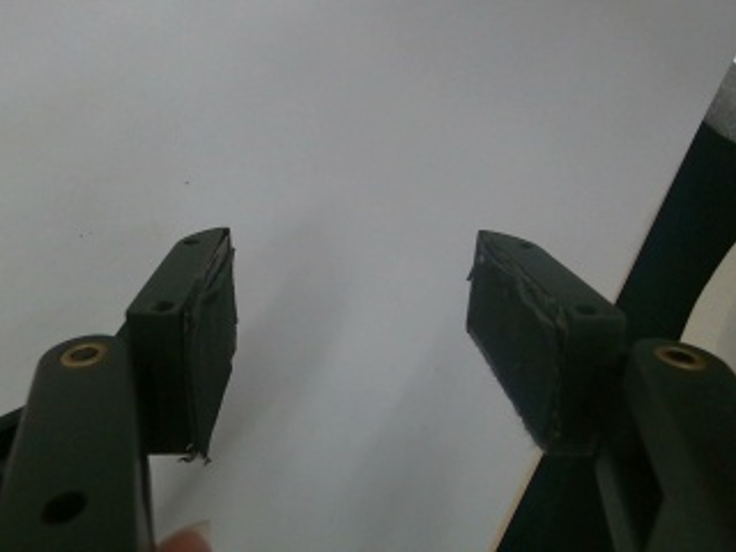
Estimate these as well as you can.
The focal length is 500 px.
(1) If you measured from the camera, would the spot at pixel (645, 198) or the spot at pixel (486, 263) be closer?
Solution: the spot at pixel (486, 263)
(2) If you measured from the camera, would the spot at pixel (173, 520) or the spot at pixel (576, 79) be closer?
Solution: the spot at pixel (173, 520)
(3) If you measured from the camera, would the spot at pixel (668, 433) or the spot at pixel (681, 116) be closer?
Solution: the spot at pixel (668, 433)
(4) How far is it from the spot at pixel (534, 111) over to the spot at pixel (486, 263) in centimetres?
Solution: 12.4 cm
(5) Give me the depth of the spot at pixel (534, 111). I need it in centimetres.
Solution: 20.8 cm
